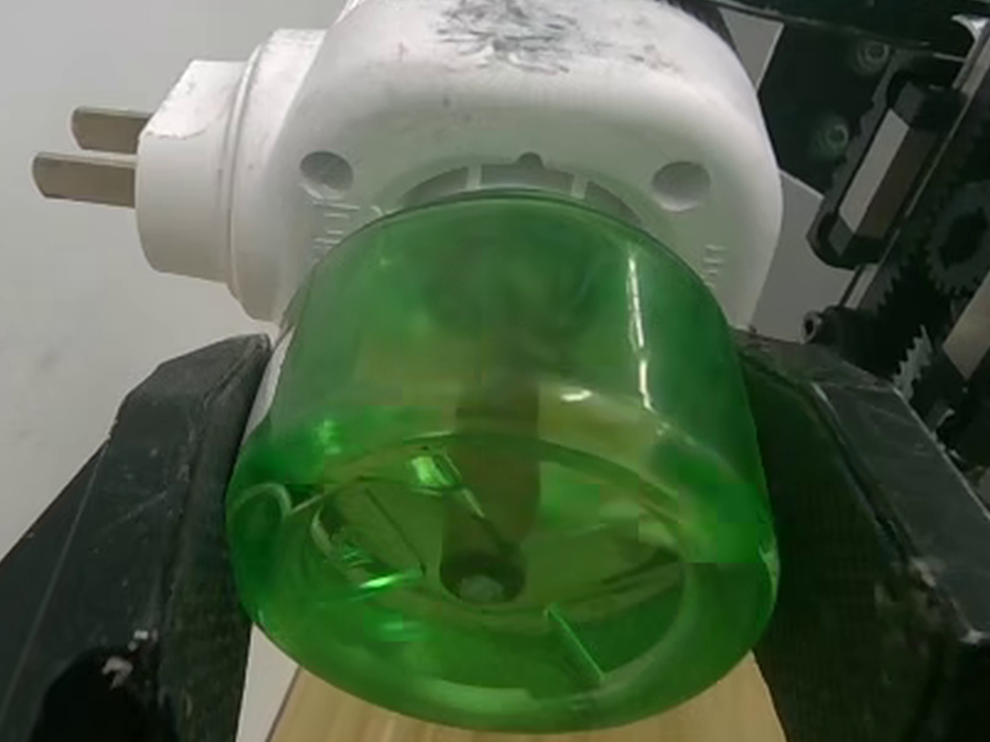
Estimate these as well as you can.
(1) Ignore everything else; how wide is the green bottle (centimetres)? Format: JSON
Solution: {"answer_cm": 3.9}
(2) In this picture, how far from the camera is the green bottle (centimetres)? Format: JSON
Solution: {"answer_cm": 7.1}
